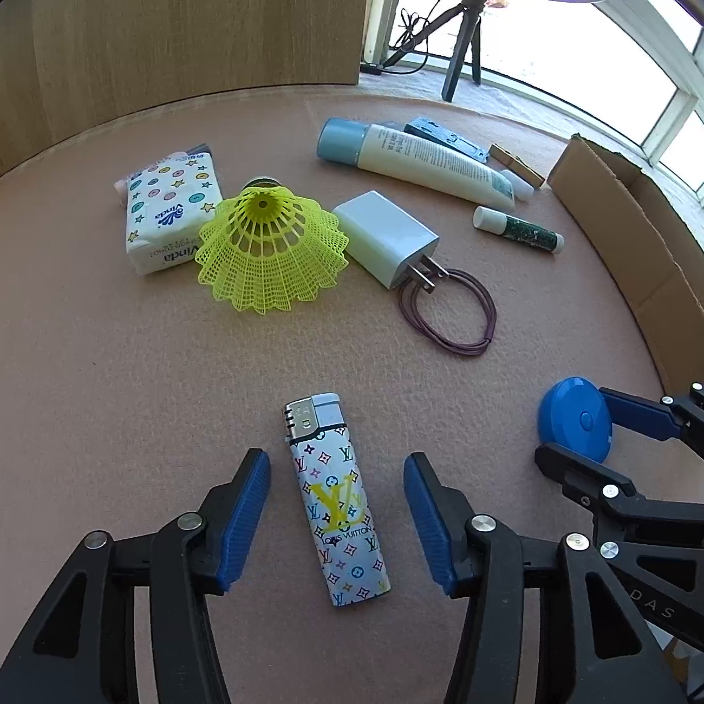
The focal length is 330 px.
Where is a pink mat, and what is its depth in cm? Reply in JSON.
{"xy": [64, 379], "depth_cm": 12.7}
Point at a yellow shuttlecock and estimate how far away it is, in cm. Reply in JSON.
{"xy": [271, 248], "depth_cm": 13.8}
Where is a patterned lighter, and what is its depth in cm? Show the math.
Position in the image: (336, 503)
Edge pixels: (304, 508), (365, 491)
Apparent size = sqrt((365 - 304)**2 + (508 - 491)**2) = 63 px
True size ~ 2.2 cm
Distance = focal length * true size / apparent size = 330 * 2.2 / 63 = 11.5 cm
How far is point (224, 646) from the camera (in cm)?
9.4
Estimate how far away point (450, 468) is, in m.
0.132
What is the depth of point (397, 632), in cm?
10.2
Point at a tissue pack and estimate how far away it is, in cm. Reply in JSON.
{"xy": [167, 216], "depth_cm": 13.5}
